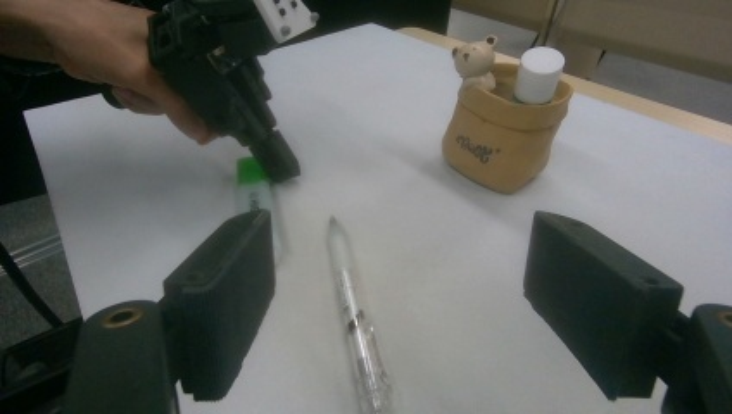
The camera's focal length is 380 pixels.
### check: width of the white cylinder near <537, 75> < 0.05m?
yes

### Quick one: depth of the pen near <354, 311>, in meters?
Somewhere near 0.208m.

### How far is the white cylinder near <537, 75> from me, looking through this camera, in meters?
I'd say 0.230m.

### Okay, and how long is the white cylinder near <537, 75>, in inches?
I make the white cylinder near <537, 75> about 1.3in.

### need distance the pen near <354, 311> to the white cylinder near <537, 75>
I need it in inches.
It comes to 7.1in.

